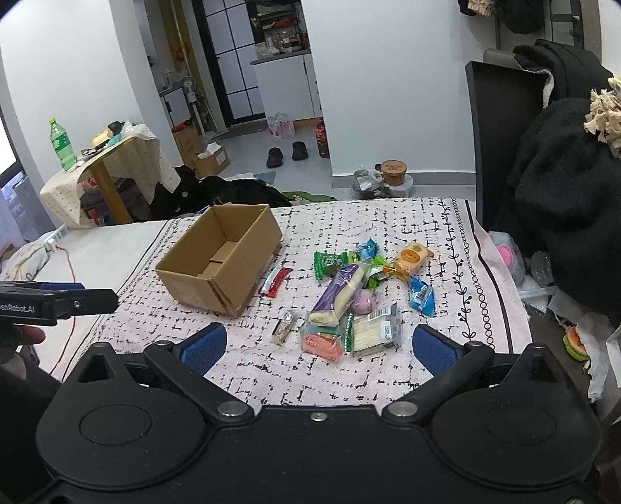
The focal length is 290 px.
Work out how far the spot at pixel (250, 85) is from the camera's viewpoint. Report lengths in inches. 112.3 inches, roughly.
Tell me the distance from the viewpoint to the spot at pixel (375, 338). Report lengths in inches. 14.7 inches or so.
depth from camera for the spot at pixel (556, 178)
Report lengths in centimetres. Somewhere near 30.4 centimetres.
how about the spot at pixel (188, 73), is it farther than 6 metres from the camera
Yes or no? No.
